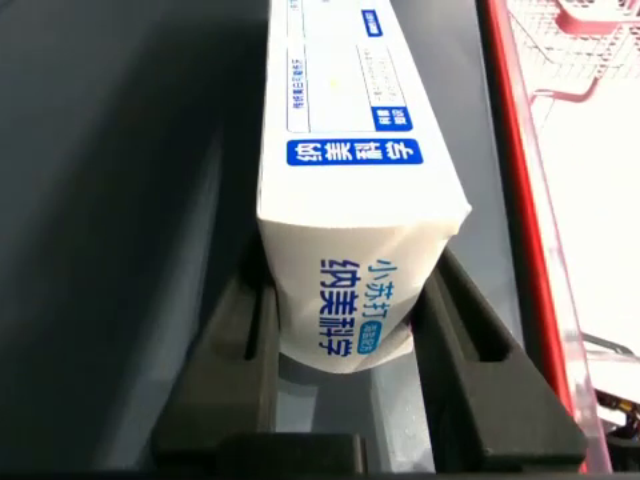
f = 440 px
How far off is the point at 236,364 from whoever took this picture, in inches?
3.0in
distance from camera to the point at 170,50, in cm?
25.9cm
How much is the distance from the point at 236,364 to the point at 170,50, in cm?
24.0cm
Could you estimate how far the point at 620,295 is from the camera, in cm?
120.0cm
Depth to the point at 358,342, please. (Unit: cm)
10.8cm
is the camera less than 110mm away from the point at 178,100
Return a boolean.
false
